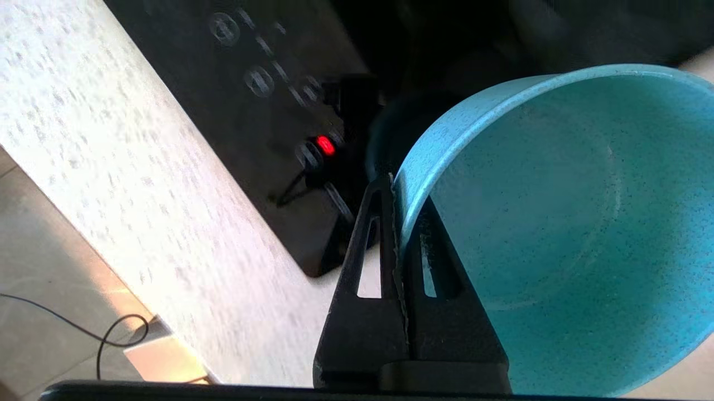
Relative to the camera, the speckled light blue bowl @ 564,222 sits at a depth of 16.1 cm.
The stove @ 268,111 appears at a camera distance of 19.8 cm.
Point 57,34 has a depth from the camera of 18.9 cm.
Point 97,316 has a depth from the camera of 109.7 cm.
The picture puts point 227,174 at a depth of 21.2 cm.
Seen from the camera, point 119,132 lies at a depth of 20.4 cm.
